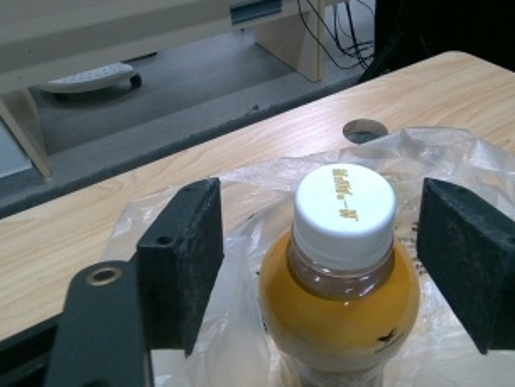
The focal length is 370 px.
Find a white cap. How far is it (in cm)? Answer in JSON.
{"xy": [345, 201], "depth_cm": 10.5}
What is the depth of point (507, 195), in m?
0.243
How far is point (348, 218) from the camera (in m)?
0.101
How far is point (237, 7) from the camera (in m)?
1.308
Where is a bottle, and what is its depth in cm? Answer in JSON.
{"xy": [338, 272], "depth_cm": 10.8}
